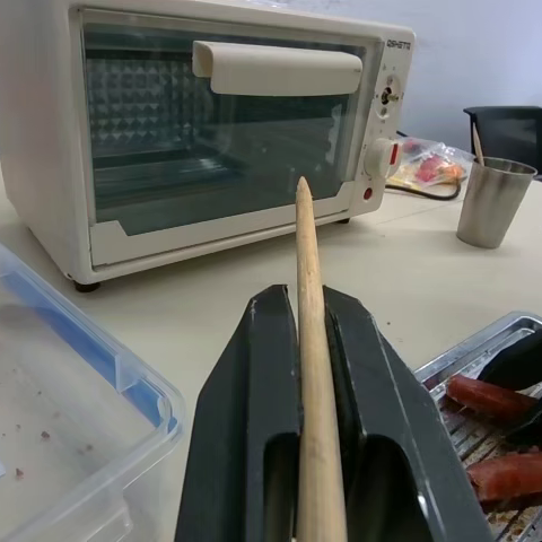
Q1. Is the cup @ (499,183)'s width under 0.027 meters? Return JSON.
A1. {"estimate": false}

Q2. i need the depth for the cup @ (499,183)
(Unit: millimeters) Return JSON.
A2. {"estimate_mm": 457}

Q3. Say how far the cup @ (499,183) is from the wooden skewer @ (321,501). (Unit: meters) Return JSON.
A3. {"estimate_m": 0.480}

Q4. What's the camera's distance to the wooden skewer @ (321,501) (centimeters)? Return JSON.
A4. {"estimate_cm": 5.5}

